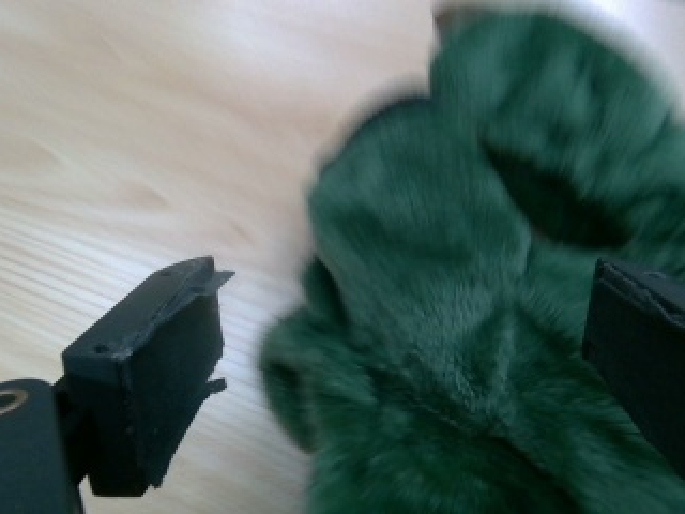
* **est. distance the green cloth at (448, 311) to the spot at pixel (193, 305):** 2.6 inches
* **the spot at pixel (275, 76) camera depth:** 7.8 inches
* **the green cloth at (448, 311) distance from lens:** 4.8 inches
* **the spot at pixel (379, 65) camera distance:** 8.0 inches
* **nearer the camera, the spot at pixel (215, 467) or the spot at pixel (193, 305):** the spot at pixel (193, 305)
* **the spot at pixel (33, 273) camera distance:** 6.0 inches
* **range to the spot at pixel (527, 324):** 4.9 inches
